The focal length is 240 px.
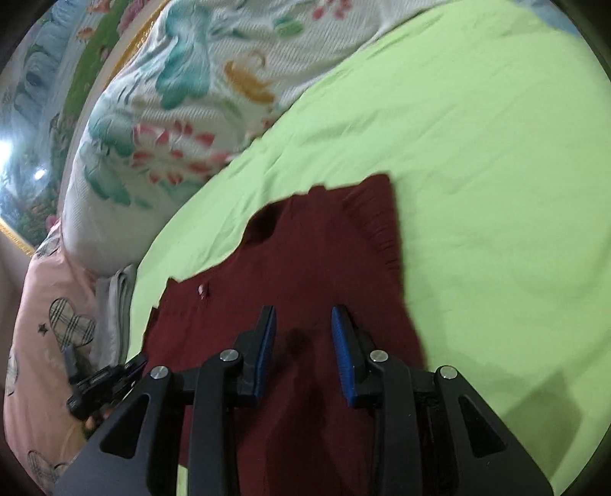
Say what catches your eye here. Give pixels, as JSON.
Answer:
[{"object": "small pale tag", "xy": [202, 290]}, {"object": "dark red sweater", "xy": [305, 267]}]

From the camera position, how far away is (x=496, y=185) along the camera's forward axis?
102 millimetres

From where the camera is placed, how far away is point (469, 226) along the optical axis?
0.358 ft

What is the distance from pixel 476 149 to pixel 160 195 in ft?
1.931

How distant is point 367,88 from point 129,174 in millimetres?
515

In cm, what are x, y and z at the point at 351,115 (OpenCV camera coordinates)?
(5.8, -16.0, 23.9)

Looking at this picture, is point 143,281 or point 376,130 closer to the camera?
point 376,130

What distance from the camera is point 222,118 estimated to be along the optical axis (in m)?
0.388

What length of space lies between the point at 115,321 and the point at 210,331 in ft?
1.777

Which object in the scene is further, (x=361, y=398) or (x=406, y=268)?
(x=406, y=268)

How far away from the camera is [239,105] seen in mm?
372

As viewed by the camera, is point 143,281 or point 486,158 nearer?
point 486,158

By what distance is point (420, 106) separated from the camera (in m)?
0.173

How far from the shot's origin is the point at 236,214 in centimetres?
34.4

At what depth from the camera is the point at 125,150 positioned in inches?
14.62

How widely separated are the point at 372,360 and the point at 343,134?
233 mm

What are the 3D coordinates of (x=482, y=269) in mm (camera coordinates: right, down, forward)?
(93, 10, 94)

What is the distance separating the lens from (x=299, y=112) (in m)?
0.330
